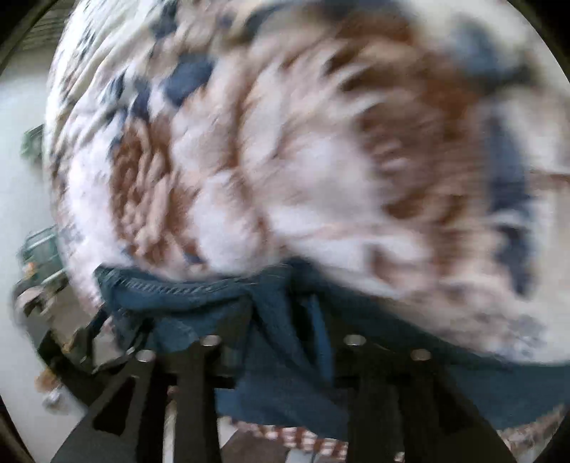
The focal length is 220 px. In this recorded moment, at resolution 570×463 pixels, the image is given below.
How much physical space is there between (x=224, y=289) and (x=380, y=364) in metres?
0.112

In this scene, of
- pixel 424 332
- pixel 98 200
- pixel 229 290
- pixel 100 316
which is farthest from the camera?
pixel 100 316

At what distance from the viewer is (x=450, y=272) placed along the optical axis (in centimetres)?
8.5

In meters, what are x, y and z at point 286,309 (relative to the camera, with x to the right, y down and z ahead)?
(0.002, 0.040, 0.125)

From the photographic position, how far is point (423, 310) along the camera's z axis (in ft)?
0.320

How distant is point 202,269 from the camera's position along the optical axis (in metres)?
0.161

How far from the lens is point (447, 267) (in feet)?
0.279

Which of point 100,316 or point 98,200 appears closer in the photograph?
point 98,200

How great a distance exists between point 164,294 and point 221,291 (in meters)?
0.072

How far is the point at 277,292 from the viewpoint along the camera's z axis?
127mm

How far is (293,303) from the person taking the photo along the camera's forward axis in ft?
0.416

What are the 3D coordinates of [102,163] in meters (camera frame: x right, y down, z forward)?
(-0.196, -0.084, 0.167)

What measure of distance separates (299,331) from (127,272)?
0.199 m

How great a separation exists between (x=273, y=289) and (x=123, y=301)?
0.666ft

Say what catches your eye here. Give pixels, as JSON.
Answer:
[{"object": "jeans", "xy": [178, 296]}, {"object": "blanket", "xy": [321, 178]}]

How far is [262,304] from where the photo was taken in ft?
0.423

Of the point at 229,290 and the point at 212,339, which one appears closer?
the point at 212,339

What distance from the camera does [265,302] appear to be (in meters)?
0.129
